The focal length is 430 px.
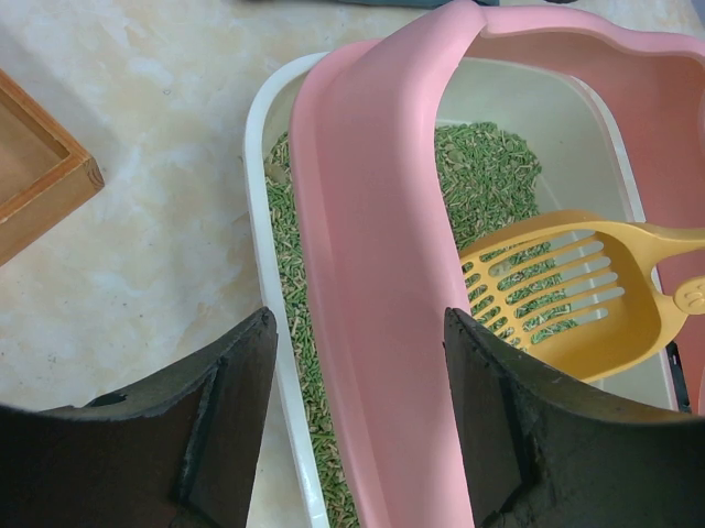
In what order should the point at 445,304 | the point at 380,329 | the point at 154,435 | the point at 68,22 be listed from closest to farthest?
1. the point at 154,435
2. the point at 445,304
3. the point at 380,329
4. the point at 68,22

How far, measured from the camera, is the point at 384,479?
185mm

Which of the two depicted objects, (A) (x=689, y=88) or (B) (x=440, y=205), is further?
(A) (x=689, y=88)

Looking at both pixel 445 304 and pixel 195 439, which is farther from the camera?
pixel 445 304

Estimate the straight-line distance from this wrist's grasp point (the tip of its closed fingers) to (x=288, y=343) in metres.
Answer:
0.07

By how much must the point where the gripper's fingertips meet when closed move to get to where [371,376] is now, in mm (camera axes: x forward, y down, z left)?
(36, 29, -5)

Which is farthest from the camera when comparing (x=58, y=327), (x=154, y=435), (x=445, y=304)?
(x=58, y=327)

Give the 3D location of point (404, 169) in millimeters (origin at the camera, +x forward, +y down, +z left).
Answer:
(165, -36, -18)

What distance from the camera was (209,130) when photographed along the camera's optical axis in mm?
278

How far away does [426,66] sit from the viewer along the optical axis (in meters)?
0.16

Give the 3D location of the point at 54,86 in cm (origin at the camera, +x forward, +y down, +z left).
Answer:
(24.6, -10.3, 17.6)

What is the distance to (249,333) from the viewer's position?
11.7 cm

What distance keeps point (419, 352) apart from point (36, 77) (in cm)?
26.3

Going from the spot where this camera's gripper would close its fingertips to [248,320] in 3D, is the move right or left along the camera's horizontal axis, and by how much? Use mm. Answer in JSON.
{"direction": "left", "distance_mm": 34}

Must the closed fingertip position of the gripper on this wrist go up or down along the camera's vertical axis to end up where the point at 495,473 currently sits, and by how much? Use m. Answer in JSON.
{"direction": "down", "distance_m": 0.026}

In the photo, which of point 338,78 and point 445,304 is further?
point 338,78

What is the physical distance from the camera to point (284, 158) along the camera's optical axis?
272mm

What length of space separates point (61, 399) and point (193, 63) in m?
0.22

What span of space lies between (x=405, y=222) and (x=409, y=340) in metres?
0.05

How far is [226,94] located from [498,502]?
0.923 ft

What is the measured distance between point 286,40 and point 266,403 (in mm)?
272

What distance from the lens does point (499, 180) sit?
0.35m

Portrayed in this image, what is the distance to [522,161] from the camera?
35.6 centimetres

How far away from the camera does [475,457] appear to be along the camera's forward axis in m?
0.11

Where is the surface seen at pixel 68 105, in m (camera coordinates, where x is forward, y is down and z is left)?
(0.248, -0.093, 0.169)

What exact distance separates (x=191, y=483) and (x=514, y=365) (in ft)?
0.23

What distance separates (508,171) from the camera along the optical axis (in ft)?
1.16
